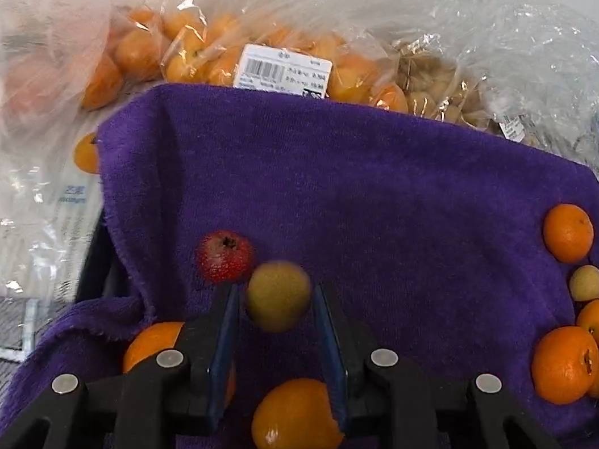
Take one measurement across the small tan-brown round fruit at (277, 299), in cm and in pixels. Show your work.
Actual size ≈ 2.6 cm
Edges: (274, 332), (281, 260)
Size in pixels = √((281 - 274)² + (332 - 260)²) = 72 px
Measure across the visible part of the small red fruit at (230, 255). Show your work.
Actual size ≈ 2.4 cm
Edges: (196, 259), (254, 253)
Size in pixels = √((254 - 196)² + (259 - 253)²) = 58 px
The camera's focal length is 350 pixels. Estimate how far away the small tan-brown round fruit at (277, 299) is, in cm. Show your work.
Distance from the camera = focal length · actual size / size in pixels = 350 · 2.6 / 72 = 12.6 cm
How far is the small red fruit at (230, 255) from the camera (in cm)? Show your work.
Distance from the camera = focal length · actual size / size in pixels = 350 · 2.4 / 58 = 14.5 cm
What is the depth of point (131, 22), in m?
0.21
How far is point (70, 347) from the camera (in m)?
0.09
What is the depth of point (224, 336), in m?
0.09
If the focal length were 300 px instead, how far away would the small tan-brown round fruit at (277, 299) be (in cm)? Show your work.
Distance from the camera = focal length · actual size / size in pixels = 300 · 2.6 / 72 = 10.8 cm
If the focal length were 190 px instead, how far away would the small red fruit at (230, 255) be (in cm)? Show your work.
Distance from the camera = focal length · actual size / size in pixels = 190 · 2.4 / 58 = 7.9 cm
